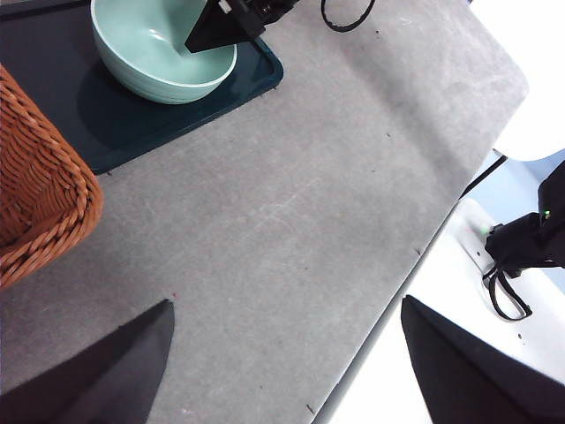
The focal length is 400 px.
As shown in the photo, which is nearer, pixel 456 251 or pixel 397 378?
pixel 397 378

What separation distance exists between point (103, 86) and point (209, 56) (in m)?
0.10

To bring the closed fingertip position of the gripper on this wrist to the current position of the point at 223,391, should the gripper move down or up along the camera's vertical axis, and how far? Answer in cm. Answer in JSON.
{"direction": "down", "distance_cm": 10.2}

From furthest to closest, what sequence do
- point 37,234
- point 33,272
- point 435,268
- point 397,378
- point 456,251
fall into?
point 456,251 → point 435,268 → point 397,378 → point 33,272 → point 37,234

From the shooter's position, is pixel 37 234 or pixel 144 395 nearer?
pixel 144 395

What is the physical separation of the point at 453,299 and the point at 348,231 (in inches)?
5.86

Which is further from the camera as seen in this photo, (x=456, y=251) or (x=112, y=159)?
(x=456, y=251)

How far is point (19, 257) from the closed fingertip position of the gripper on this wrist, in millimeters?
170

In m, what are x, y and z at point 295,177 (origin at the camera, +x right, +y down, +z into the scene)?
(0.006, -0.037, 0.415)

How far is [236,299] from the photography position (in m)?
0.33

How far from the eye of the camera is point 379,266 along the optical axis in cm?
42.0

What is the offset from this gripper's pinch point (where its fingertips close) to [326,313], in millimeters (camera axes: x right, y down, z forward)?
(33, 62, 242)

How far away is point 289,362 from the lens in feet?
1.08

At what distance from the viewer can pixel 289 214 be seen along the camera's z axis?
0.39 m

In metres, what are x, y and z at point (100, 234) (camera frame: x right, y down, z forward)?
(-0.141, 0.016, 0.300)

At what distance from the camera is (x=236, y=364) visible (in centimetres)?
30.8

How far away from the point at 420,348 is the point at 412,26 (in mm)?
695

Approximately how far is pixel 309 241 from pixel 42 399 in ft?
1.06

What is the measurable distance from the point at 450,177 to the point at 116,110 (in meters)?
0.42

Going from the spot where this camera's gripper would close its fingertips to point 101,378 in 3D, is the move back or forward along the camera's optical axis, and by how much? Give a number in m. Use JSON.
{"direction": "back", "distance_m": 0.040}

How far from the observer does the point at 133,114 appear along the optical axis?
0.35 metres

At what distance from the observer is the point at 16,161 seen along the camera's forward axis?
26.1 centimetres

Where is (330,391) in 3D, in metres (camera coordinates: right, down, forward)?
(0.035, 0.150, 0.337)

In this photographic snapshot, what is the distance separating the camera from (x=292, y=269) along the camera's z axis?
367mm

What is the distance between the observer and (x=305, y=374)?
332 millimetres

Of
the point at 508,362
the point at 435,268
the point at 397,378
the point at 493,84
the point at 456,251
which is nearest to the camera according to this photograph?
the point at 508,362

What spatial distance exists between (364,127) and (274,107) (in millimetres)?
126
